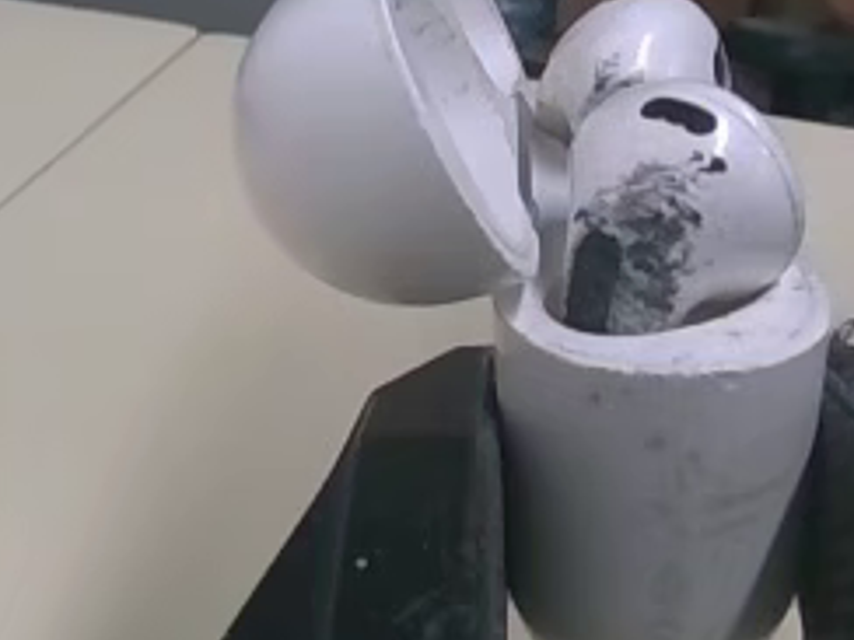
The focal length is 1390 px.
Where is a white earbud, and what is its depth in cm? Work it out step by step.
Position in the image: (684, 183)
Edges: (570, 201), (804, 221)
Span in the image = √((804 − 570)² + (221 − 201)²) = 235 px
Real span ≈ 1.4 cm
Distance from the camera = focal length × real span ÷ span in the image = 1390 × 1.4 ÷ 235 = 8.3 cm
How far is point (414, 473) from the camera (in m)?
0.074
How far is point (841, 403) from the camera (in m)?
0.080
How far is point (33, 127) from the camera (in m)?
0.514
